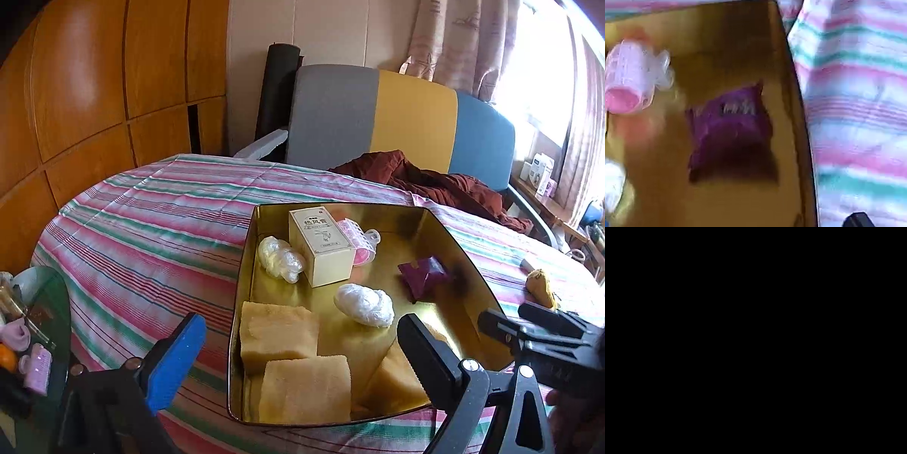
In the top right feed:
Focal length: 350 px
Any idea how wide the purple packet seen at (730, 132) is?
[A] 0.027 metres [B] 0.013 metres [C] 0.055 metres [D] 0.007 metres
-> C
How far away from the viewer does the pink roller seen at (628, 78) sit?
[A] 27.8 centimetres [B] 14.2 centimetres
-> A
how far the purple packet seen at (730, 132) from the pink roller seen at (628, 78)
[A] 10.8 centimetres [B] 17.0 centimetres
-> A
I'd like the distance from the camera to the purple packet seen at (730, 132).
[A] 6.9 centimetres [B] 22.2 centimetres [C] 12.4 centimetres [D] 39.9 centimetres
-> B
